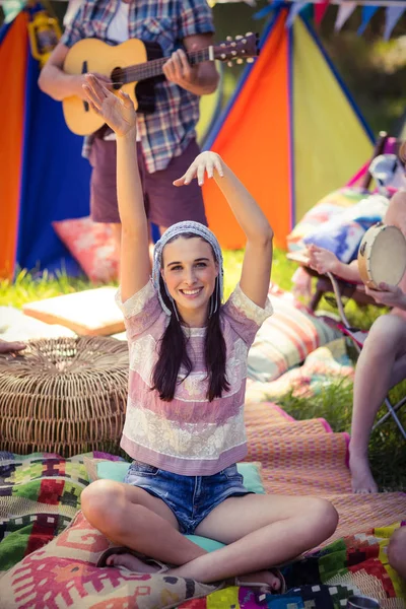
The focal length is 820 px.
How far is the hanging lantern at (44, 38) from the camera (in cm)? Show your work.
Edge pixels: (42, 10), (42, 67)
Physical size ≈ 33.7 cm
Size in pixels = 67 - 10 = 57 px
Depth = focal length × physical size / size in pixels = 820 × 33.7 / 57 = 484.8 cm
